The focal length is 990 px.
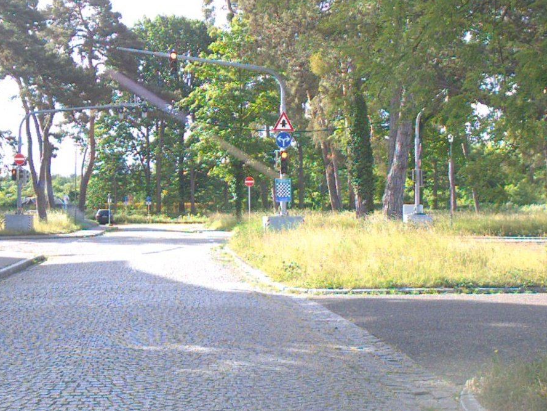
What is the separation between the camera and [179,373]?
9239 mm

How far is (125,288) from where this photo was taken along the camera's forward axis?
18213 millimetres

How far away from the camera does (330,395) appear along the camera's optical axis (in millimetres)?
8445

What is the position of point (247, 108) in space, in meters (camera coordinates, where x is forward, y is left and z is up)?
(68.62, 1.86, 6.39)

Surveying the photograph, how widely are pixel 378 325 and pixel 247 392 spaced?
533cm

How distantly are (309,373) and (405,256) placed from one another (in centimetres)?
1128

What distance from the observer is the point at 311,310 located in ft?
51.1

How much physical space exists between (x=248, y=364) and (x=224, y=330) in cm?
271

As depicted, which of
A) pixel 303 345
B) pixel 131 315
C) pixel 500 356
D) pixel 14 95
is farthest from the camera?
pixel 14 95

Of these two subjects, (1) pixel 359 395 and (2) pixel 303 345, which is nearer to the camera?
(1) pixel 359 395

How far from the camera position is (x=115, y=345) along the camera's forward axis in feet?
35.0

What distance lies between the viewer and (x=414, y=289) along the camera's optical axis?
61.5 ft

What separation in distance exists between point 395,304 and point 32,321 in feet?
19.0

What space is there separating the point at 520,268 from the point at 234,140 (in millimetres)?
46640

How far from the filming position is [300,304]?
16793 millimetres

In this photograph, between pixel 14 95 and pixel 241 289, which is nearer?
pixel 241 289

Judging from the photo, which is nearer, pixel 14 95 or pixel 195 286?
pixel 195 286

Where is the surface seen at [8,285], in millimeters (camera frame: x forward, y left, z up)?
(19994, 5418, -1567)

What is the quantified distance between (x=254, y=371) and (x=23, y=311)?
6167mm

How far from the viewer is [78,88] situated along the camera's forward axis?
191ft

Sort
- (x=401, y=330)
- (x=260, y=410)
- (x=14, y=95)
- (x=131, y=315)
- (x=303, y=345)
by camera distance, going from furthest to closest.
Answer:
1. (x=14, y=95)
2. (x=131, y=315)
3. (x=401, y=330)
4. (x=303, y=345)
5. (x=260, y=410)

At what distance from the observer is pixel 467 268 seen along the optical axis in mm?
20309

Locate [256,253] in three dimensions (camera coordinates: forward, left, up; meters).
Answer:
(28.52, 0.49, -1.31)
